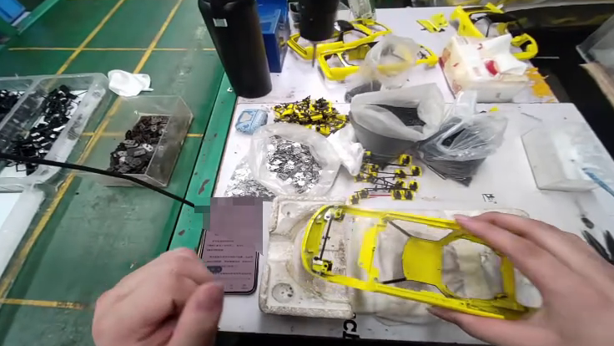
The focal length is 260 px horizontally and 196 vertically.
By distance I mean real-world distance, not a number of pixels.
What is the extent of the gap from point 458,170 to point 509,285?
7.51 inches

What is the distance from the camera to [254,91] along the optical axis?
0.509 m

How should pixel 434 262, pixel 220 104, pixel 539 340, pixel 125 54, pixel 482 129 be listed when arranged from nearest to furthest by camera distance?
1. pixel 539 340
2. pixel 434 262
3. pixel 482 129
4. pixel 220 104
5. pixel 125 54

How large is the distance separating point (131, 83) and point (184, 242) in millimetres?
468

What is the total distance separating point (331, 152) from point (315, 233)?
17.4cm

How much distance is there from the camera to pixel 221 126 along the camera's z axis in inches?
19.03

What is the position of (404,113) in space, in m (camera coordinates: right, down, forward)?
(0.145, -0.118, 0.403)

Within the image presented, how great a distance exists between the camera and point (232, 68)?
0.453 metres

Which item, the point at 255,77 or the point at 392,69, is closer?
the point at 255,77

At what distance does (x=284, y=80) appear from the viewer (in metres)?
0.552

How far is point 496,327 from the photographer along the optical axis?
0.679 ft

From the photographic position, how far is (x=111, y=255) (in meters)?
0.363

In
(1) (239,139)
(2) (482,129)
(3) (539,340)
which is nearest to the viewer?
(3) (539,340)

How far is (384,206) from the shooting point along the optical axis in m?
0.378

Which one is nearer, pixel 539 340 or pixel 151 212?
pixel 539 340

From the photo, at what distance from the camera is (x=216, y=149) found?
45.3 centimetres

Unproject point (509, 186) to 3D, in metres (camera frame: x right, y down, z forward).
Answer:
(0.301, 0.027, 0.406)

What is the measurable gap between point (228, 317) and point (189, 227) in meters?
0.158

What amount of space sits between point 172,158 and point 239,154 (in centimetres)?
11.7

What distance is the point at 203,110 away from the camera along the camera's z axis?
1.725 feet

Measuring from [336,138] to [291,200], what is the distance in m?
0.171

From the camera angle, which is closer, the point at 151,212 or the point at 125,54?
the point at 151,212

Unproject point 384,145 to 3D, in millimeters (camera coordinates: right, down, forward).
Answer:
(119, -56, 412)
